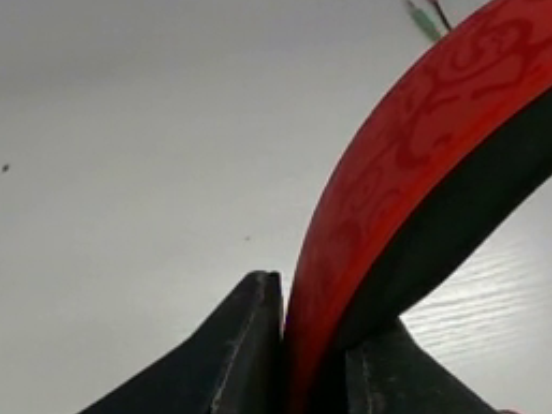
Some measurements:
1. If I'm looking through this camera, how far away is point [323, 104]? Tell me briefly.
Point [323, 104] has a depth from the camera of 0.611 m.
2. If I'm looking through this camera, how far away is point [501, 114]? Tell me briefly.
Point [501, 114] has a depth from the camera of 0.096 m.
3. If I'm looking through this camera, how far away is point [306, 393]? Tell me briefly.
Point [306, 393] has a depth from the camera of 0.111 m.
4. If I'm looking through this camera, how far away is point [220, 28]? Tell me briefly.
Point [220, 28] has a depth from the camera of 0.625 m.
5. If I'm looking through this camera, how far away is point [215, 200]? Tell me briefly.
Point [215, 200] has a depth from the camera of 0.570 m.
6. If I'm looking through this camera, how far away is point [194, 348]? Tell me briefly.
Point [194, 348] has a depth from the camera of 0.107 m.
